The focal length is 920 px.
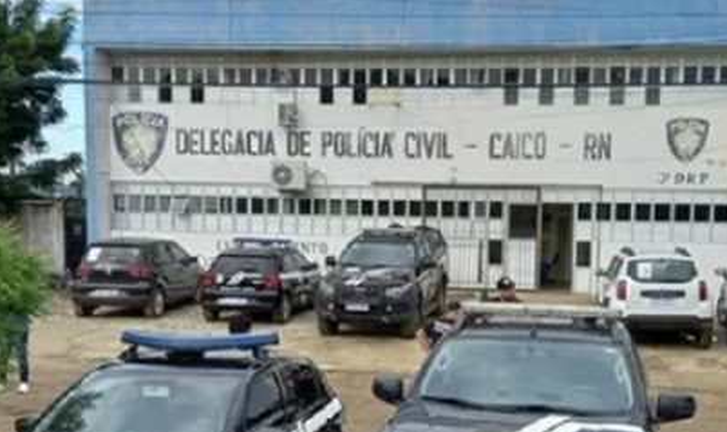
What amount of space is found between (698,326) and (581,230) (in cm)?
759

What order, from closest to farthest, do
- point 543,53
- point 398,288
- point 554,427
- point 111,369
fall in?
1. point 554,427
2. point 111,369
3. point 398,288
4. point 543,53

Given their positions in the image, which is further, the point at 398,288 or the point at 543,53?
the point at 543,53

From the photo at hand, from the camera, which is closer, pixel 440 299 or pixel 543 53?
pixel 440 299

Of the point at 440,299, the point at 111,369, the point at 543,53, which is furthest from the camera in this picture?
the point at 543,53

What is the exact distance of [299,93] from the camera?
2412 centimetres

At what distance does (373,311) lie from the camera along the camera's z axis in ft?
52.2

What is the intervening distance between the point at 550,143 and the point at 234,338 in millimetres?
17393

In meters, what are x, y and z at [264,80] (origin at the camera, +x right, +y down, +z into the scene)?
(-2.51, -3.48, 24.43)

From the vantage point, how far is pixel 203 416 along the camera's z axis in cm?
562

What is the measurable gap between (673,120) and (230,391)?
18521 mm

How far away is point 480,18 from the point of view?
2240 cm

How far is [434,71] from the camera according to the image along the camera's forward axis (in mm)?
23533

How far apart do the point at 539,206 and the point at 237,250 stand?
853cm

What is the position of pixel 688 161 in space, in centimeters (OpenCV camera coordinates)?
(784, -132, 2184)

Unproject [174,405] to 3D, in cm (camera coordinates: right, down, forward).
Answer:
(-117, 118, 575)

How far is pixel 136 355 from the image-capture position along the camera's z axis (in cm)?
649

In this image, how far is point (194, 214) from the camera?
24.6 m

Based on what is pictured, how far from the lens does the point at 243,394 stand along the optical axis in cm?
575

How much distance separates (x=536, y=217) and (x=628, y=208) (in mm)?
2294

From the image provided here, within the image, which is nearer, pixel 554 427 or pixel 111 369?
pixel 554 427

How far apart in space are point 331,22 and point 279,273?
7955 mm

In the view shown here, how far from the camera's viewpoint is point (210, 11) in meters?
23.9
